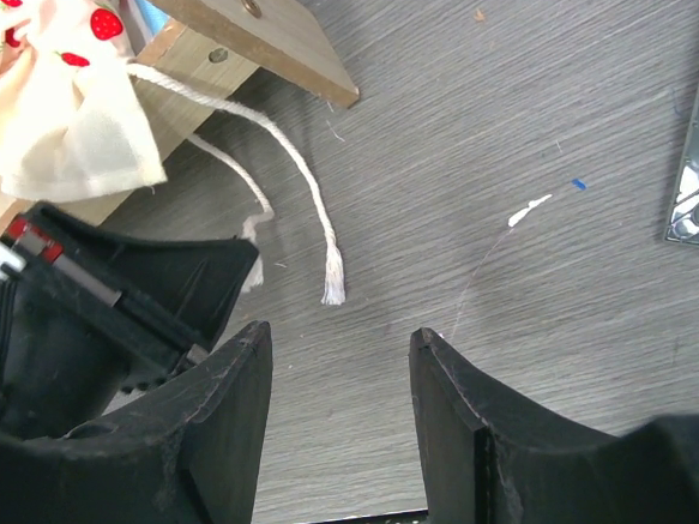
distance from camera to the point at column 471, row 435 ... 0.074 metres
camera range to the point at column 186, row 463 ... 0.070 metres
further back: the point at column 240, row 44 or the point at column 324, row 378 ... the point at column 324, row 378
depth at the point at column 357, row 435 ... 0.333 metres
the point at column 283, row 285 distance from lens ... 0.359 metres
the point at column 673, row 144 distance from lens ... 0.252 metres
